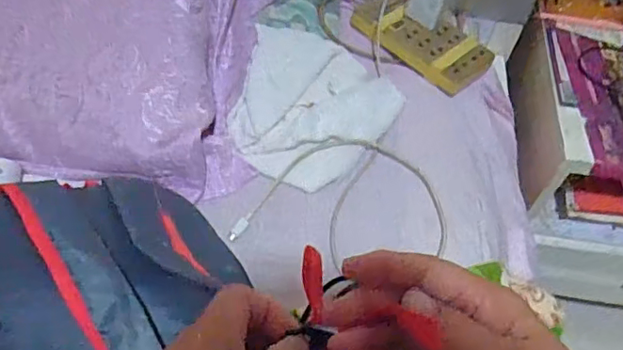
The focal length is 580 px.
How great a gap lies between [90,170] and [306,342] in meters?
0.392

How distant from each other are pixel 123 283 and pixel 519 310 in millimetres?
306

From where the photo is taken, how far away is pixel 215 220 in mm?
607

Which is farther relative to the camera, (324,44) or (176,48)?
(324,44)

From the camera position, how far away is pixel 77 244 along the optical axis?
1.500ft

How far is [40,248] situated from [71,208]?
0.049 m

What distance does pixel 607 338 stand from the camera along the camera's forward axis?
1.072 meters

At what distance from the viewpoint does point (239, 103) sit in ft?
2.195

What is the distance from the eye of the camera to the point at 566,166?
716mm

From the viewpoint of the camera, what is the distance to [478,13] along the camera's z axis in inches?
32.74

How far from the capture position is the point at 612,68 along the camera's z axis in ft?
2.595

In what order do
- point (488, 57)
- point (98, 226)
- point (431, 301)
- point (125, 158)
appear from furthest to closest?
1. point (488, 57)
2. point (125, 158)
3. point (98, 226)
4. point (431, 301)

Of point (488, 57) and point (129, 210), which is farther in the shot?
point (488, 57)

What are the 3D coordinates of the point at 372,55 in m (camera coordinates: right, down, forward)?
(0.079, -0.157, 0.754)

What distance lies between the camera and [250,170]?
0.640m

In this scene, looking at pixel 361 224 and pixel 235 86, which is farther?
pixel 235 86

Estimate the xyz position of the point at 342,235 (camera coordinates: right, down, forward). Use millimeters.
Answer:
(32, 63, 602)

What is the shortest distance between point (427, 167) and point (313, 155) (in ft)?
0.422

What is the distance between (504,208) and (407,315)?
45.2 centimetres

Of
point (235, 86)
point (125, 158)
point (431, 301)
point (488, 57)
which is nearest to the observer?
point (431, 301)

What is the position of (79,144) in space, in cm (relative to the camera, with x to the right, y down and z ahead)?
(-24.1, -3.2, 59.8)

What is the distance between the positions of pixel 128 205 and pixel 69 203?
0.049m

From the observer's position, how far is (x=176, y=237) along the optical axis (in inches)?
19.70
